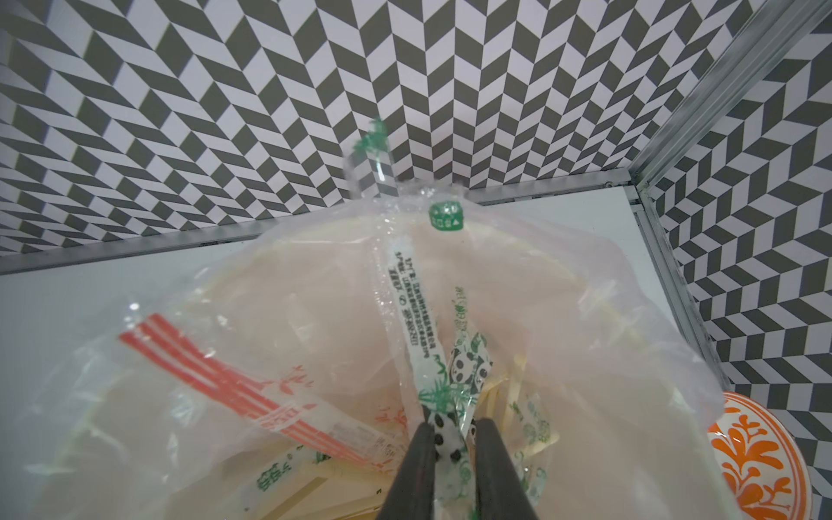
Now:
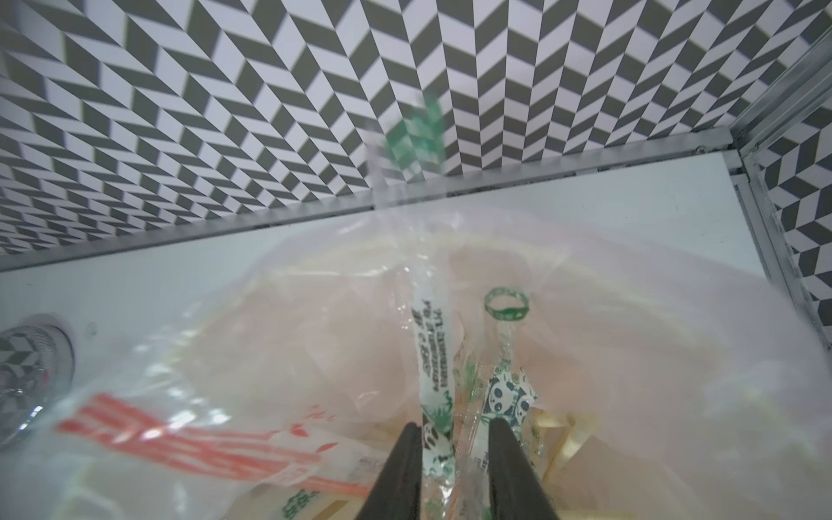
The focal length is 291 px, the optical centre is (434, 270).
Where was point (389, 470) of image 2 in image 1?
on the gripper
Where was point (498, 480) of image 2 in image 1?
on the gripper
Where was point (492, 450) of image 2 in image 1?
on the gripper
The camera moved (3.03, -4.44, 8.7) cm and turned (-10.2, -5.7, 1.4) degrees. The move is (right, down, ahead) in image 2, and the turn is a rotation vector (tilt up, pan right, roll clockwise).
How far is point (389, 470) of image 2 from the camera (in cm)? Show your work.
Same point in image 1: it moves with the camera, so can't triangulate
Depth by eye ≈ 7.0 cm
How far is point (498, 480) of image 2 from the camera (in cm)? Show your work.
Same point in image 1: it moves with the camera, so can't triangulate
Depth by eye ≈ 6.8 cm
